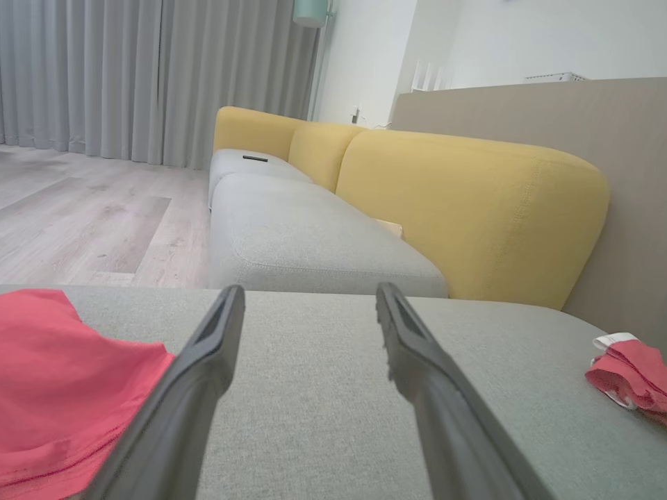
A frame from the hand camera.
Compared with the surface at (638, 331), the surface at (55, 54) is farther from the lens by 204.7 cm.
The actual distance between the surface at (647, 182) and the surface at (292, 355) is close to 93.8 cm.
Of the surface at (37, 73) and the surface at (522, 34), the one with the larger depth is the surface at (37, 73).
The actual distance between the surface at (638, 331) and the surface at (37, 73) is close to 434.8 cm.
